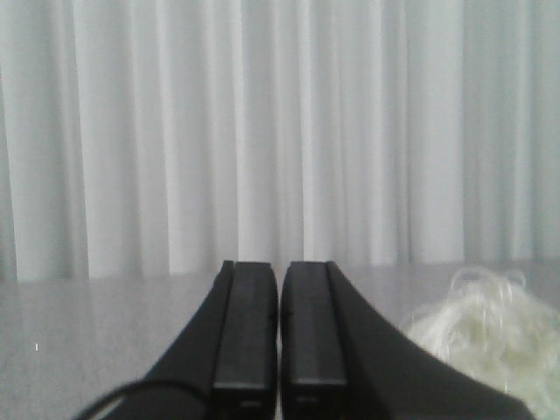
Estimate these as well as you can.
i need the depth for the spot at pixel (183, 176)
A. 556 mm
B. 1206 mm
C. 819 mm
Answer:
C
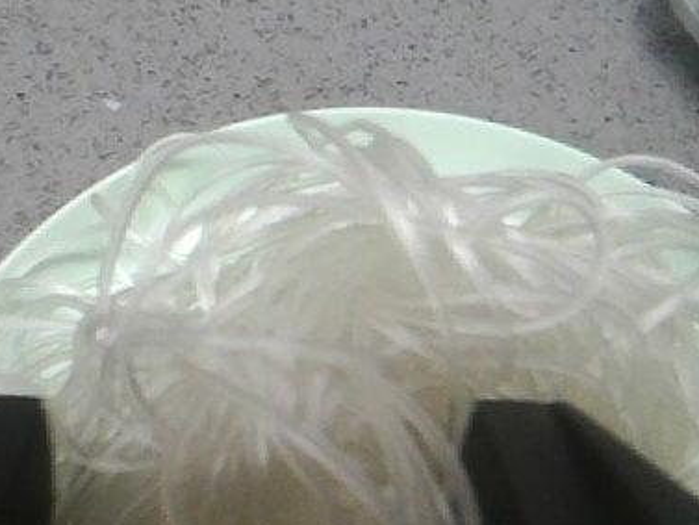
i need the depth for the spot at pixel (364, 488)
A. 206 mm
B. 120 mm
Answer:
B
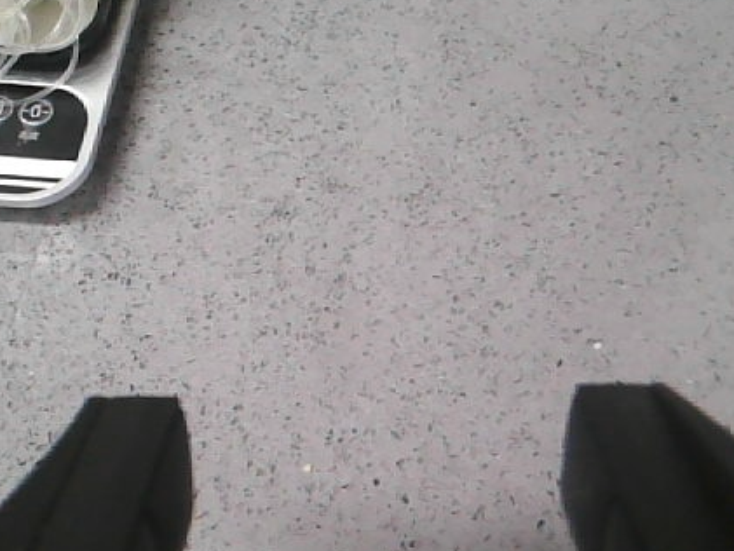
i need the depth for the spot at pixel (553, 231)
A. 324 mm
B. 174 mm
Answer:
A
